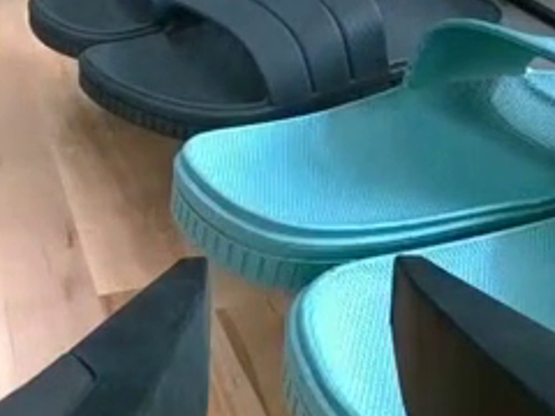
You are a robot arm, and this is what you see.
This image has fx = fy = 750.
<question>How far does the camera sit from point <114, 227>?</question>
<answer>35 centimetres</answer>
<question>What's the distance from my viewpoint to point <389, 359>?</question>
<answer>19 centimetres</answer>
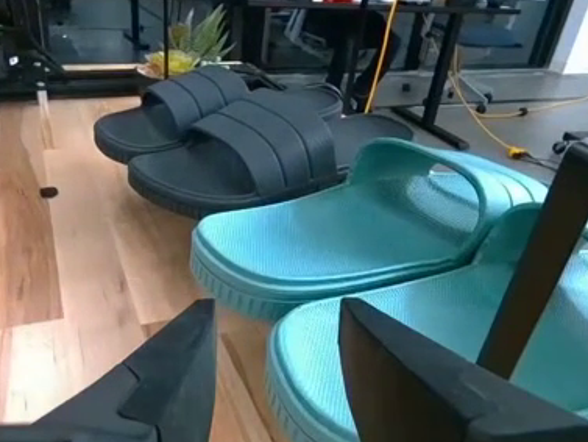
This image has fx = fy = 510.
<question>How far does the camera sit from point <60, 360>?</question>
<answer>27 centimetres</answer>
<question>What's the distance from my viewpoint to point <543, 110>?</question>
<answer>426 centimetres</answer>
